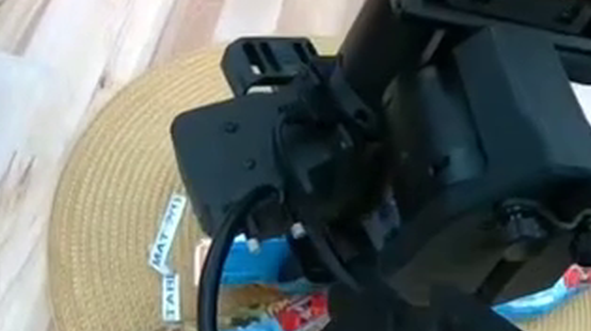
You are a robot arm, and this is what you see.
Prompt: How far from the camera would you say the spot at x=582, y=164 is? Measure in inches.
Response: 5.9

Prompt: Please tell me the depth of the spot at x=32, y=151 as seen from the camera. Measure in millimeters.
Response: 385

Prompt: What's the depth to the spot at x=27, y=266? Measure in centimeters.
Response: 34.5

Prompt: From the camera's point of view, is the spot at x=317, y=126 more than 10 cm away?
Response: yes

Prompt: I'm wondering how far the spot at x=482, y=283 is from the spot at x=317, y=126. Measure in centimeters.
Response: 9.2

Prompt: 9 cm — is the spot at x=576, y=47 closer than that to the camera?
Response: no

